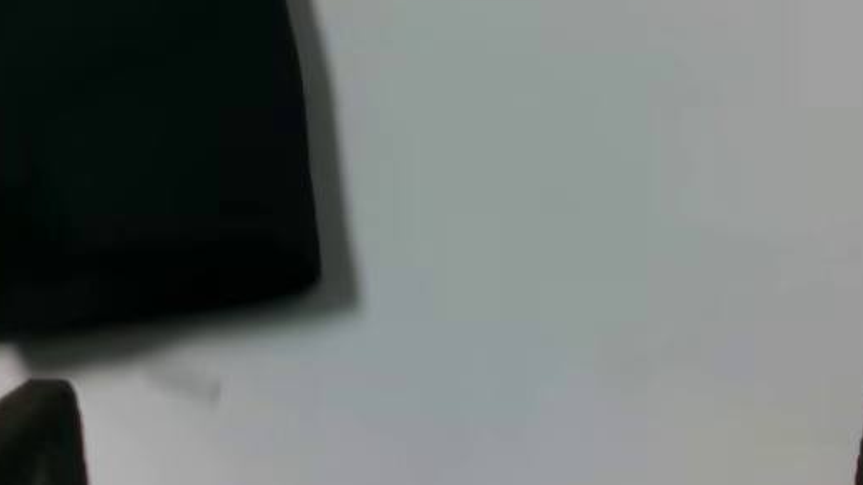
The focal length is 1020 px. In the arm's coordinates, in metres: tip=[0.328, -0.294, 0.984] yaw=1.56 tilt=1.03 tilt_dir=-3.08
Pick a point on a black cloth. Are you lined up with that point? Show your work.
Black cloth: pixel (104, 169)
Spot straight below the gripper: below the picture
Offset right in the picture ≈ -0.152 m
Offset up in the picture ≈ 0.205 m
Picture right, in the arm's axes = (cos(yaw), sin(yaw)) = (cos(1.56), sin(1.56)) = (0.011, 1.000)
Picture up, in the arm's axes = (-sin(yaw), cos(yaw)) = (-1.000, 0.011)
Move = offset right * picture right + offset up * picture up = -0.152 * (0.011, 1.000) + 0.205 * (-1.000, 0.011) = (-0.207, -0.150) m
Target = tip + move = (0.328, -0.294) + (-0.207, -0.150) = (0.121, -0.444) m
Length of the move = sqrt((-0.207)^2 + (-0.150)^2) = 0.256 m
Lined up (within 0.02 m)? 0.256 >= 0.02, so no
